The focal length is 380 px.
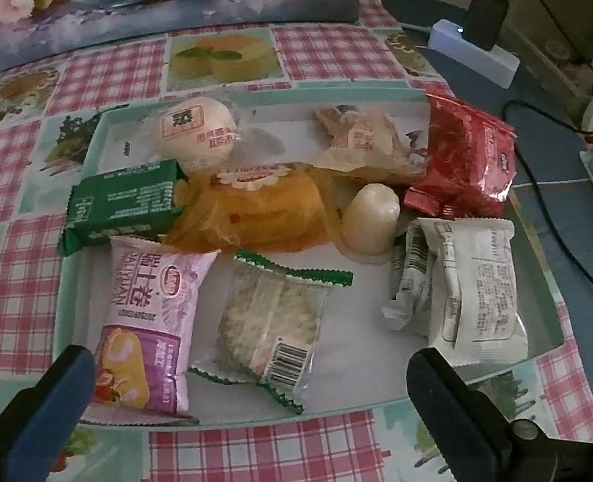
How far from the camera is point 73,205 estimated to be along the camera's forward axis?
7.58 inches

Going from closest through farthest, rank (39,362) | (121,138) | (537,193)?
(39,362)
(121,138)
(537,193)

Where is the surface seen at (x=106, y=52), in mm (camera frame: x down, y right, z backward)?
(-226, -219, -361)

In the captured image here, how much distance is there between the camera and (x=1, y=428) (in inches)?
2.13

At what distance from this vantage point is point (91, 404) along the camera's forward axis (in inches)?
6.05

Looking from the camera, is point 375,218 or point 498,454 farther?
point 375,218

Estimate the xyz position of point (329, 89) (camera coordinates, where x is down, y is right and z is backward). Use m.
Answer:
(-0.121, 0.029, -0.285)

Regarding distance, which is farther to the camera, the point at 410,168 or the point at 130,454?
the point at 410,168

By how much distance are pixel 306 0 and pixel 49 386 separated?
18.22 inches

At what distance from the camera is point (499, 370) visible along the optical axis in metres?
0.177

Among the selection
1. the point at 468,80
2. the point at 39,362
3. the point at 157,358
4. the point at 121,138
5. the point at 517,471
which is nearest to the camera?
the point at 517,471

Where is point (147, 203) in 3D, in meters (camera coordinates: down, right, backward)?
(-0.020, -0.080, -0.191)

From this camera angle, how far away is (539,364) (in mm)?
205

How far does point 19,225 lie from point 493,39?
0.514 meters

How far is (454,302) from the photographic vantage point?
175 mm

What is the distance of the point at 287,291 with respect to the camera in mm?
192

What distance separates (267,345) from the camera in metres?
0.182

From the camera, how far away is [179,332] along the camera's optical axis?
0.567ft

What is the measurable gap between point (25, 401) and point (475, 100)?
0.429 metres

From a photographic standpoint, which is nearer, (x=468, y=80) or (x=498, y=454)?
(x=498, y=454)

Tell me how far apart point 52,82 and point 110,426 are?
375 millimetres

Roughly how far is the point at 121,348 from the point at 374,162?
0.577 ft

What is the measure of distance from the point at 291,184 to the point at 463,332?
4.85 inches
